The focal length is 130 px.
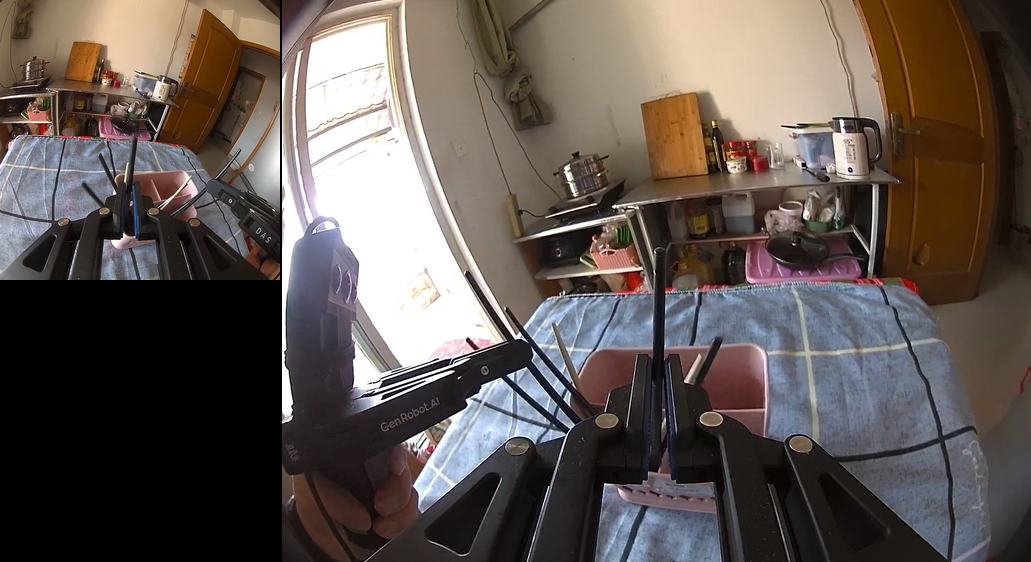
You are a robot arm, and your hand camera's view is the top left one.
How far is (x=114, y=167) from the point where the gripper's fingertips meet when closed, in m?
0.280

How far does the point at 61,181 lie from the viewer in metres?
0.293

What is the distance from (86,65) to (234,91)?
10.879 feet

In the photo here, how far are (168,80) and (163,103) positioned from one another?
8.62 inches

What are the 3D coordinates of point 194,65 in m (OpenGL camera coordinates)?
(0.581, 0.787, -1.145)

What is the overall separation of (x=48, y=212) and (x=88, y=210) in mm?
98

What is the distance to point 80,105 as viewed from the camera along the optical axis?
1290mm

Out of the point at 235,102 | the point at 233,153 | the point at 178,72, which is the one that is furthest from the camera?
the point at 235,102

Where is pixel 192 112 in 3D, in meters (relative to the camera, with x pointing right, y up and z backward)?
(0.640, 0.346, -1.494)

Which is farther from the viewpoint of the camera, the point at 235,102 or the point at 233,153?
the point at 235,102

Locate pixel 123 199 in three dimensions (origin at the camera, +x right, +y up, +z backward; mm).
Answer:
(-12, -44, -91)

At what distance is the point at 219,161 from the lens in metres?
2.183

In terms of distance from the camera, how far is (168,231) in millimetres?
60

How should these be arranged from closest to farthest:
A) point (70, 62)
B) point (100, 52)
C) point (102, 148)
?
point (102, 148) → point (70, 62) → point (100, 52)

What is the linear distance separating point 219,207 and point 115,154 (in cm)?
41.8

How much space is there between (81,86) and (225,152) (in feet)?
10.107

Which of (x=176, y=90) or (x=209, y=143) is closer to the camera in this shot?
(x=176, y=90)

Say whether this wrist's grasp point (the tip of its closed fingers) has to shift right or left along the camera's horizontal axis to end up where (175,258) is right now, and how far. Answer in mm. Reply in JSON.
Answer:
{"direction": "right", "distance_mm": 27}

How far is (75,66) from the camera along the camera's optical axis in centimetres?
110.6

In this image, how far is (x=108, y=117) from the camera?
1.430 m

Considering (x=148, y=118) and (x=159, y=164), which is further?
(x=148, y=118)

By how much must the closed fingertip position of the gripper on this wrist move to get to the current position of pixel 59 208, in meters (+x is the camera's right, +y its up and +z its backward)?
(-0.172, -0.108, -0.104)

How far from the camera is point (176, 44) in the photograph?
4.193 feet

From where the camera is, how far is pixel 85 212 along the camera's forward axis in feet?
0.812

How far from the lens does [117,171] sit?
38.5cm

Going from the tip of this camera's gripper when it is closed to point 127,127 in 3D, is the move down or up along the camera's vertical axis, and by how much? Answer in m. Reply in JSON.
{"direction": "up", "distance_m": 0.170}

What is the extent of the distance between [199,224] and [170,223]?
0.060ft
